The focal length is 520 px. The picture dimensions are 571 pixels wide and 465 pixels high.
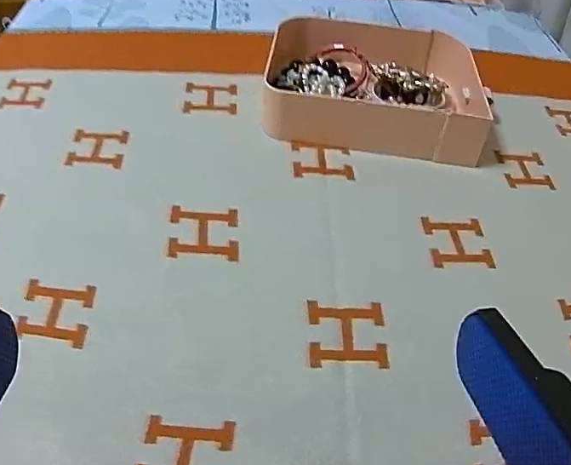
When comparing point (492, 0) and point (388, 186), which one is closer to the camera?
point (388, 186)

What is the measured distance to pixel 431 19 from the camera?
0.57 m

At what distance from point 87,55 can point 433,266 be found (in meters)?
0.38

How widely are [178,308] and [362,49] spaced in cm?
30.3

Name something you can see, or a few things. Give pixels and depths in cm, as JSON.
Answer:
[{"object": "blanket", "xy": [235, 269], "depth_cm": 32.5}, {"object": "pink open box", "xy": [460, 146], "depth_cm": 38.6}]

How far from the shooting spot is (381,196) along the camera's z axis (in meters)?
0.37

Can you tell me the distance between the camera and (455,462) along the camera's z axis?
0.829ft

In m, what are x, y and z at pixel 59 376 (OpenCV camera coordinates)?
(-0.123, 0.084, 0.266)

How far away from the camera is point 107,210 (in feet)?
1.14

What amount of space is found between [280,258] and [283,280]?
0.055ft

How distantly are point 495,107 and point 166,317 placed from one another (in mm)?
353

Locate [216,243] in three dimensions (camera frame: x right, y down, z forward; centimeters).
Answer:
(-4.4, 0.8, 33.6)

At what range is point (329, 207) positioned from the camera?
363mm

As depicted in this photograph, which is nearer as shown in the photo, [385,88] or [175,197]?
[175,197]

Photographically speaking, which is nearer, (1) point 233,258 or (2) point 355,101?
(1) point 233,258

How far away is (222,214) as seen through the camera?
0.35 m

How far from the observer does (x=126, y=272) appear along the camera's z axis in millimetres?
316

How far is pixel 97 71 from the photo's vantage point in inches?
17.82
